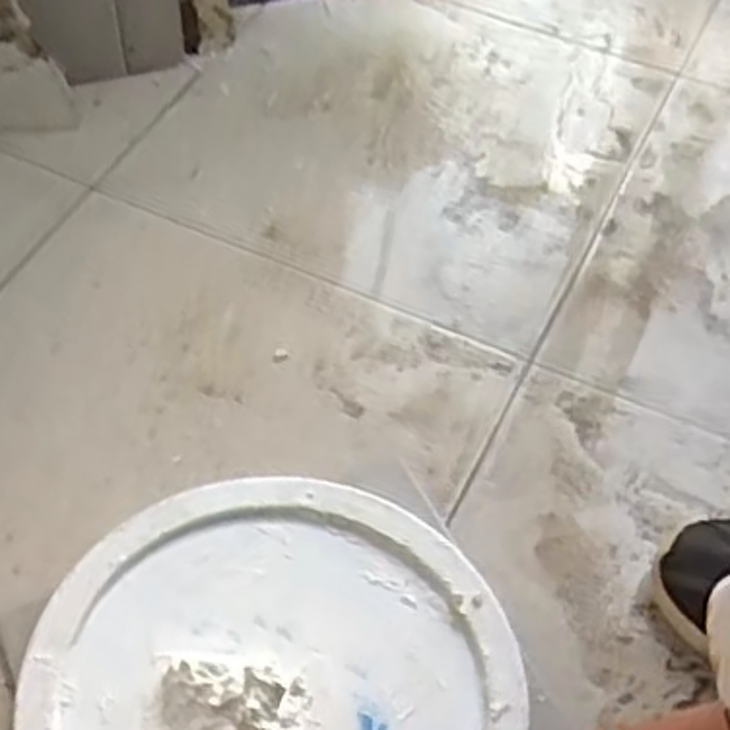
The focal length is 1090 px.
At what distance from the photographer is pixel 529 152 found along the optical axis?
105.9cm

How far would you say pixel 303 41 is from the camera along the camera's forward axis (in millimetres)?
1136

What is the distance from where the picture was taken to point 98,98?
1045 millimetres

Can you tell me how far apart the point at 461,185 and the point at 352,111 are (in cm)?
15.7

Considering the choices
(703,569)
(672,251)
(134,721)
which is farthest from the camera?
(672,251)

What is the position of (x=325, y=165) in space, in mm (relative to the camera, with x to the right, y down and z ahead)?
(-38, -184, 1032)

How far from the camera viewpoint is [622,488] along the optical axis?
2.597 ft

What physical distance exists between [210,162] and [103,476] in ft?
1.202

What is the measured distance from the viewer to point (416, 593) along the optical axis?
0.703 m

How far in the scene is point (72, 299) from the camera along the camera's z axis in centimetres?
90.4

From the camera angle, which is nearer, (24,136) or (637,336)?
(637,336)

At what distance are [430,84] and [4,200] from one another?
1.417 feet

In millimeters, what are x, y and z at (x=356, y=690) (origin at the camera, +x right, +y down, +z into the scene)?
(-5, 201, 664)

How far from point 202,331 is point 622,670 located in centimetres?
40.6

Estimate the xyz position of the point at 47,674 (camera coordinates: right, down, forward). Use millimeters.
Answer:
(-193, 189, 649)

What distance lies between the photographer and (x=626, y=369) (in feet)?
2.835

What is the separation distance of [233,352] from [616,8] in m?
0.608

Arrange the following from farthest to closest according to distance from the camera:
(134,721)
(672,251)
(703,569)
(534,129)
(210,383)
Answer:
(534,129)
(672,251)
(210,383)
(703,569)
(134,721)

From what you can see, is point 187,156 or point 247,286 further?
point 187,156

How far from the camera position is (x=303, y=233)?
0.946 m

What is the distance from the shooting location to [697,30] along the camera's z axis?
3.861ft

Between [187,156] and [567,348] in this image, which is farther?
[187,156]

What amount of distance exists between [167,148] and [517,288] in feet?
1.179
